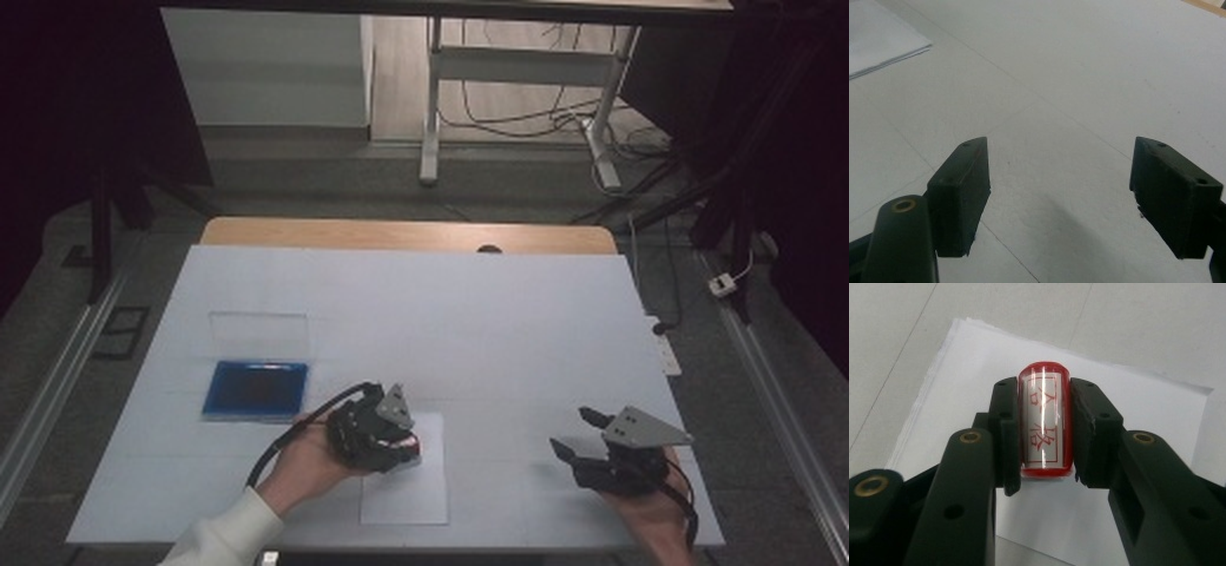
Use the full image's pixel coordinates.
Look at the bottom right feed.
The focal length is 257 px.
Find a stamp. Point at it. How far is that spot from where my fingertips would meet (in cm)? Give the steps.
Where the fingertips would meet: pixel (1036, 413), depth ≈ 10.8 cm
Stamp: pixel (1045, 423), depth ≈ 10.1 cm
Forward = object depth - fingertip depth = 10.1 - 10.8 = -0.7 cm
Right of the fingertips ≈ 0.3 cm
Down from the fingertips ≈ 0.4 cm
Straight-line distance = √(forward² + right² + down²) = √((-0.7)² + 0.3² + 0.4²) = 0.9 cm
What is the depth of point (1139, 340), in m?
0.15
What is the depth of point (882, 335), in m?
0.15
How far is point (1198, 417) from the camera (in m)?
0.14
